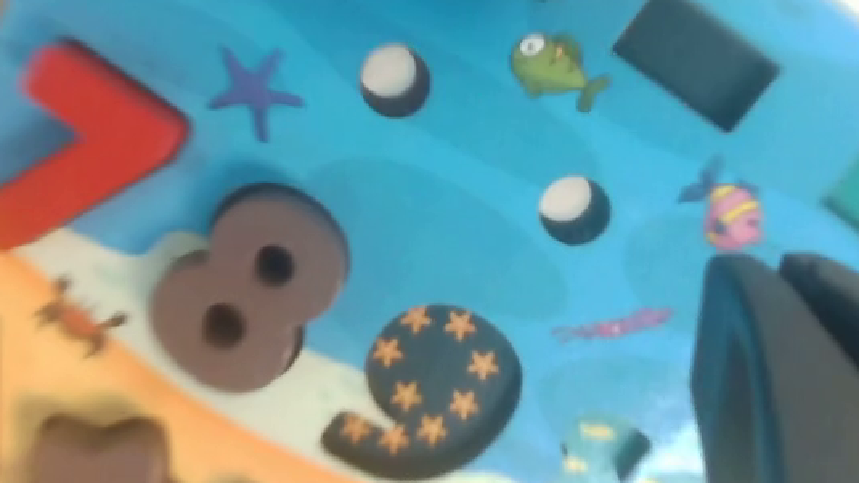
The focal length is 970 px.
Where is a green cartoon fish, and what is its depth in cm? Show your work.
Position in the image: (545, 60)
Endpoints: (523, 38), (591, 106)
Size in the image = √((591 - 523)² + (106 - 38)²) = 96 px
Actual size ≈ 1.8 cm
Depth = focal length × actual size / size in the image = 970 × 1.8 / 96 = 18.2 cm
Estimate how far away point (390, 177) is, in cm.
18.9
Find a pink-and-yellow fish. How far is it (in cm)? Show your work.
Position in the image: (734, 215)
Endpoints: (698, 181), (757, 240)
Size in the image = √((757 - 698)² + (240 - 181)²) = 83 px
Actual size ≈ 1.6 cm
Depth = focal length × actual size / size in the image = 970 × 1.6 / 83 = 18.7 cm
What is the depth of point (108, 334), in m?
0.199
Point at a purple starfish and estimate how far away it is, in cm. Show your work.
Position in the image: (249, 90)
Endpoints: (230, 86), (301, 103)
Size in the image = √((301 - 230)² + (103 - 86)²) = 73 px
Actual size ≈ 1.4 cm
Depth = focal length × actual size / size in the image = 970 × 1.4 / 73 = 18.6 cm
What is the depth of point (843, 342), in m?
0.096
